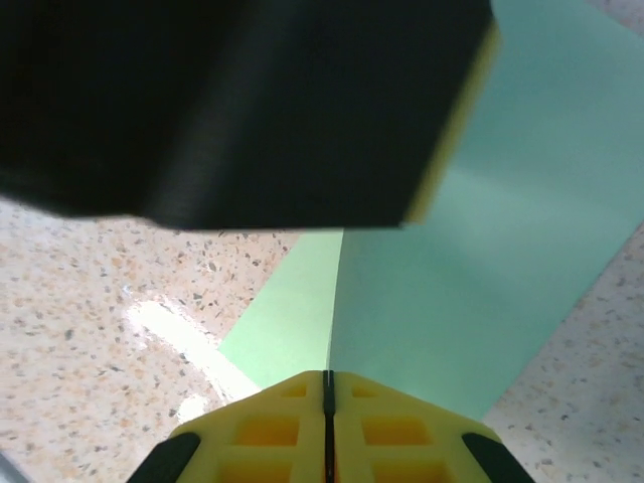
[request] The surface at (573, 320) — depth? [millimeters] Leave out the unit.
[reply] 141
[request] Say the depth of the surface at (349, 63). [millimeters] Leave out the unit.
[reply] 47
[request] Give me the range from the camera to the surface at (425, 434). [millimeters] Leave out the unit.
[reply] 64
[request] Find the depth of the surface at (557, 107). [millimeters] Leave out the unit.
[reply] 147
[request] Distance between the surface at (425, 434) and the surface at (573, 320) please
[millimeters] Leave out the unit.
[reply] 106
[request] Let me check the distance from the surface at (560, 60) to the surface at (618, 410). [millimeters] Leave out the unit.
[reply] 129
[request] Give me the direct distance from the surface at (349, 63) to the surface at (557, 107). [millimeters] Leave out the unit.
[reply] 134
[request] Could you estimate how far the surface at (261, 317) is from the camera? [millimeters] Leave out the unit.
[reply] 163
